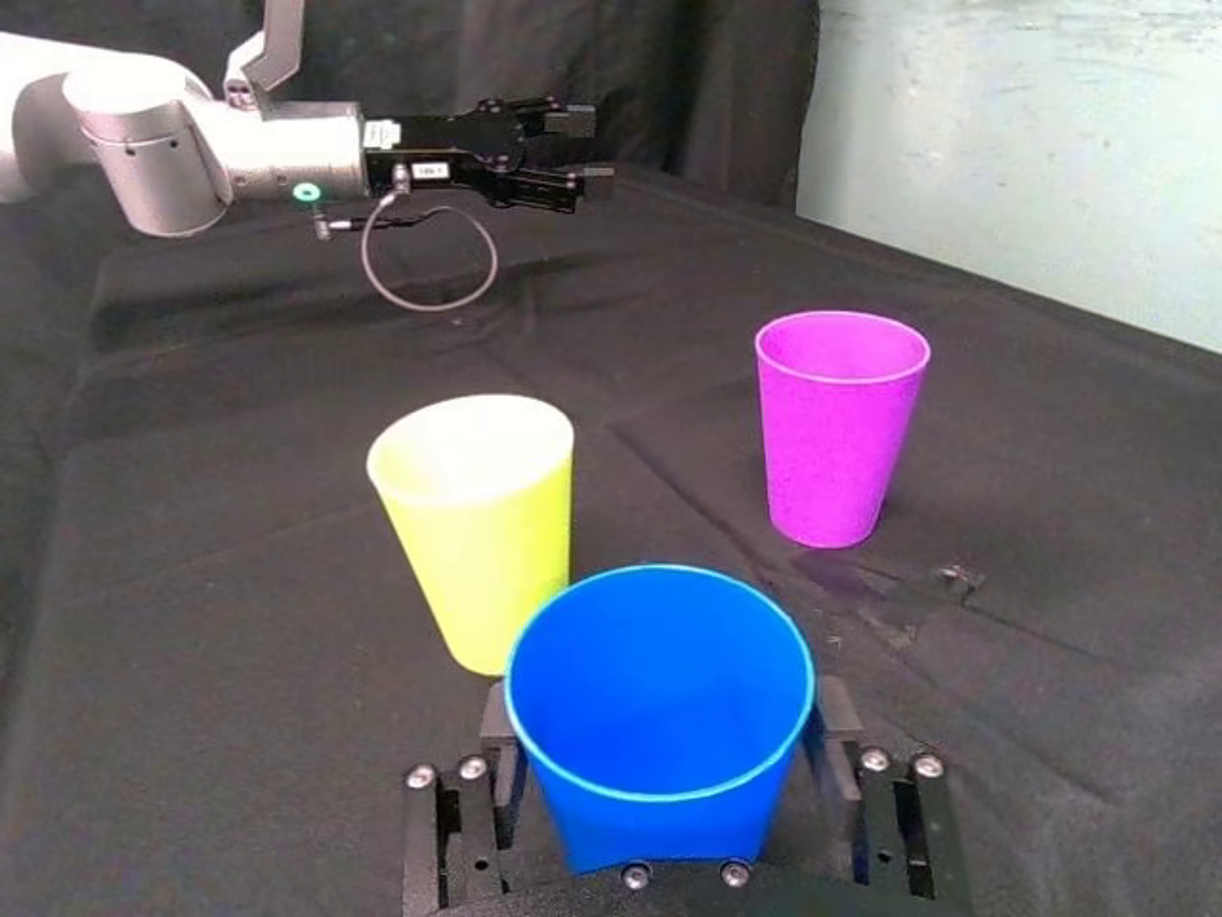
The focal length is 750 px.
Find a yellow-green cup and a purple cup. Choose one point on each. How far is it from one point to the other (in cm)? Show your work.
Yellow-green cup: at (478, 516), depth ~ 21.1 cm
Purple cup: at (842, 426), depth ~ 26.6 cm
Offset across the image ~ 12.2 cm
Depth offset = 26.6 - 21.1 = 5.5 cm
Total distance = sqrt(offset across the image**2 + depth offset**2) = sqrt(12.2**2 + 5.5**2) = 13.4 cm
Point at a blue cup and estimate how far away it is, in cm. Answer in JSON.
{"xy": [657, 717], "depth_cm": 18.9}
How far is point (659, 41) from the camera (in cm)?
87.4
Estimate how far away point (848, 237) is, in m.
0.637
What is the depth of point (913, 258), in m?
0.587
